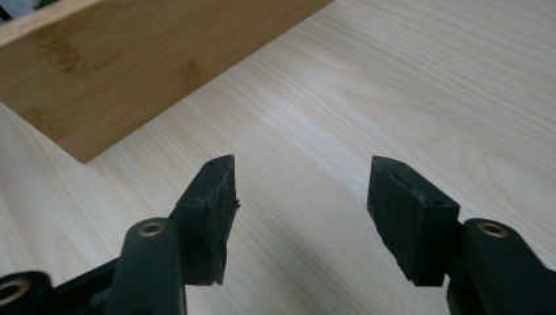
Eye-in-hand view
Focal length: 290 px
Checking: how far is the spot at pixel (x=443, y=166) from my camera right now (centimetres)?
Close to 15.8 cm.

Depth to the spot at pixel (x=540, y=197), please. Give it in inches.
It's 5.8 in away.

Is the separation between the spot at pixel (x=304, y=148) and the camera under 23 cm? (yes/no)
Yes

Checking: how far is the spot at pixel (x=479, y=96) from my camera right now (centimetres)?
18.3 cm or so.

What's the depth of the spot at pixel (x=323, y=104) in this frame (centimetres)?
18.4 cm, roughly.

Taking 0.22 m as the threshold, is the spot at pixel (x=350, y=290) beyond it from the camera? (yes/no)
No

